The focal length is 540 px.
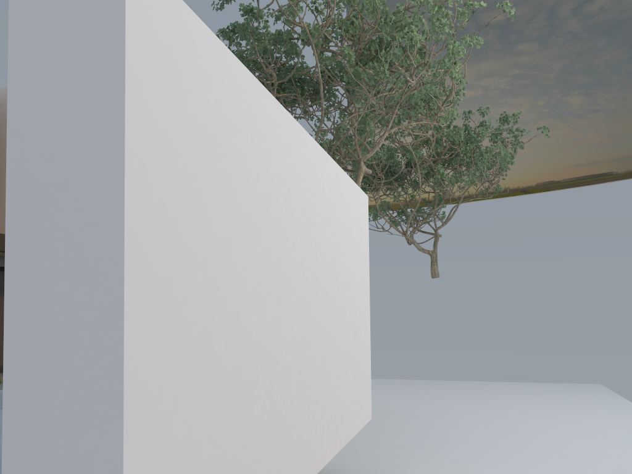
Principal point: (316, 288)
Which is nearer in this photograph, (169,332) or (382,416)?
(169,332)

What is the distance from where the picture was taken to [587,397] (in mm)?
10948

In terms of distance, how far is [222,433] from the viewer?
2405mm

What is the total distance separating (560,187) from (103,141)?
17402 mm

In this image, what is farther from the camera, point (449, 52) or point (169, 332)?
point (449, 52)

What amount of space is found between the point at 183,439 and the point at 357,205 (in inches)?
142

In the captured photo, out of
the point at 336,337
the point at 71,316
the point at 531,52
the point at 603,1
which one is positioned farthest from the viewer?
the point at 531,52

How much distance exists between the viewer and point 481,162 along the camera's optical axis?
41.4 feet

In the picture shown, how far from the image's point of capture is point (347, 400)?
4687 mm

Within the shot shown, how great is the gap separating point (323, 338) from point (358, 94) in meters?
4.11

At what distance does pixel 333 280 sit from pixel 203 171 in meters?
2.18

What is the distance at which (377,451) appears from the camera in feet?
22.6

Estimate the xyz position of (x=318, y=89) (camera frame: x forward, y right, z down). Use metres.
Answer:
(8.72, 0.03, -3.19)

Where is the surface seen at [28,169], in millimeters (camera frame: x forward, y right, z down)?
(1889, -998, -413)

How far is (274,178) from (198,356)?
1294 millimetres

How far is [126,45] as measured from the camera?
180 cm

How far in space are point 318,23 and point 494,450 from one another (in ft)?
19.4

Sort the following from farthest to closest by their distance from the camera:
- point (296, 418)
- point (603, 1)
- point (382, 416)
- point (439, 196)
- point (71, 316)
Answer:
point (603, 1) → point (439, 196) → point (382, 416) → point (296, 418) → point (71, 316)

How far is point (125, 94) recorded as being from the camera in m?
1.79

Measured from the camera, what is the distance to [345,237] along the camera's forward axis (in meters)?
4.77

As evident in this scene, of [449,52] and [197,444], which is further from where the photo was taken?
[449,52]

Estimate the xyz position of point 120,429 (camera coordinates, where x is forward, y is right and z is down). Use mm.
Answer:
(1742, -626, 450)

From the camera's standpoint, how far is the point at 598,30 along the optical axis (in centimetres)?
1626
